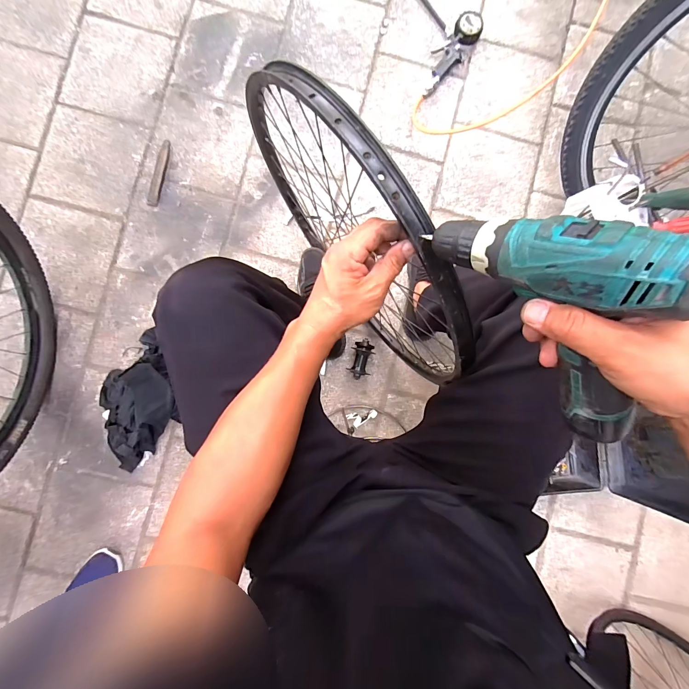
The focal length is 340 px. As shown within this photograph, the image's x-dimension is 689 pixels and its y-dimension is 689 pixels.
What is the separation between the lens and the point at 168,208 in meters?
0.849

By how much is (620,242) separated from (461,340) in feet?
0.690

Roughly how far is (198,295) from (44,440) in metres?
0.760

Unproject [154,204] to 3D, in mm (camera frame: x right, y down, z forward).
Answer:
(-478, -352, 847)

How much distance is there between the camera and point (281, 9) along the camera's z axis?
0.881m

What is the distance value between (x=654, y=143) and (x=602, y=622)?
1.254 metres

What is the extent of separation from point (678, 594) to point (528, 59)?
56.77 inches

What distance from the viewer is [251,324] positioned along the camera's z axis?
38.0cm

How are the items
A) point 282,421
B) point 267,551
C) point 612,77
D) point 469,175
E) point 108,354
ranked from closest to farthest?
point 282,421, point 267,551, point 612,77, point 108,354, point 469,175

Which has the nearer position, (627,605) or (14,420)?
(14,420)

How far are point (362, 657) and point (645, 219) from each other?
769 millimetres

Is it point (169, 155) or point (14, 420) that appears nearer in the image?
point (14, 420)

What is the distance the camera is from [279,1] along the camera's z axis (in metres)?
0.882

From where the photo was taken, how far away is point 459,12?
89.6 cm

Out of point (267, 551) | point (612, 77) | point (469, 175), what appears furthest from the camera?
point (469, 175)

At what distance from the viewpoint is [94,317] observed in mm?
827

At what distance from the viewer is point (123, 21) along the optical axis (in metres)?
0.857

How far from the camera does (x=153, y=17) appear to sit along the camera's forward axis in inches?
33.74

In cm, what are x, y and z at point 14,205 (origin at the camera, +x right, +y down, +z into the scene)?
(-78.9, -33.3, 80.6)

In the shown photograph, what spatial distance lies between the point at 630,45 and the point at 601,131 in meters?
0.388

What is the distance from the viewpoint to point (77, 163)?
32.95 inches

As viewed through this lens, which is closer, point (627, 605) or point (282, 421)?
point (282, 421)

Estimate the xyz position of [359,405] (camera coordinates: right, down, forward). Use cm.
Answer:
(3.9, 16.1, 88.4)
